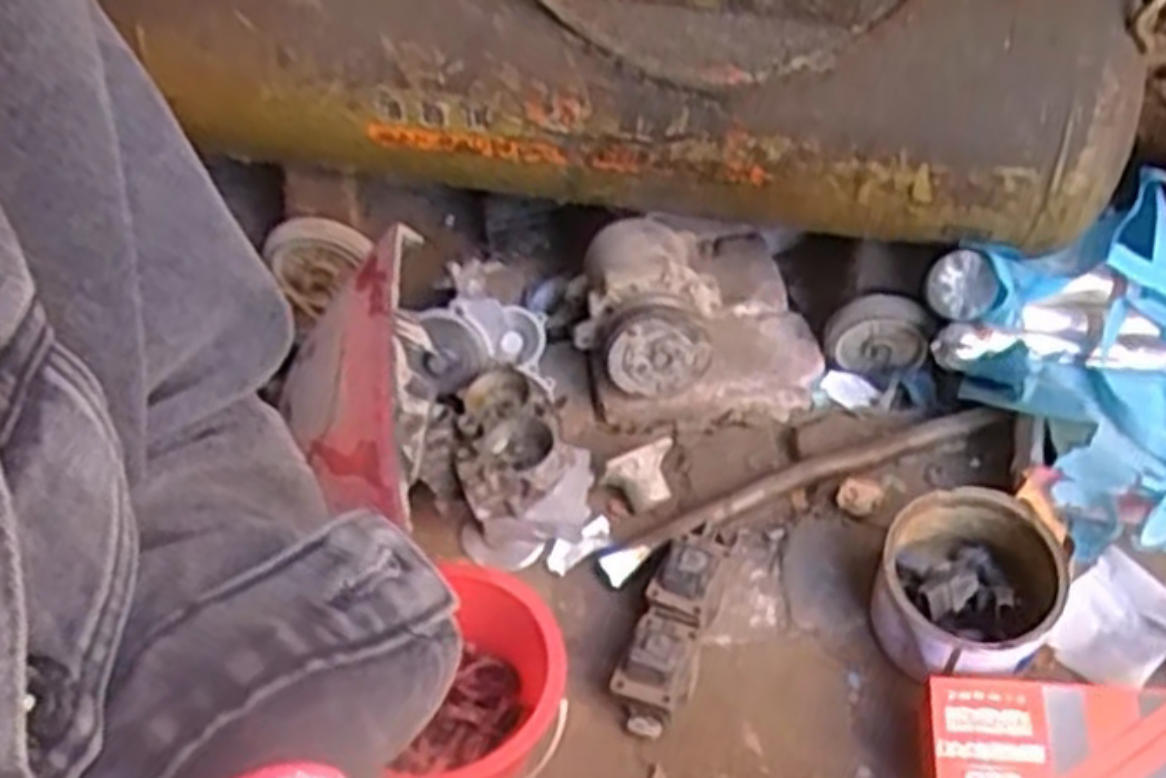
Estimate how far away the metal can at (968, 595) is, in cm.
101.4
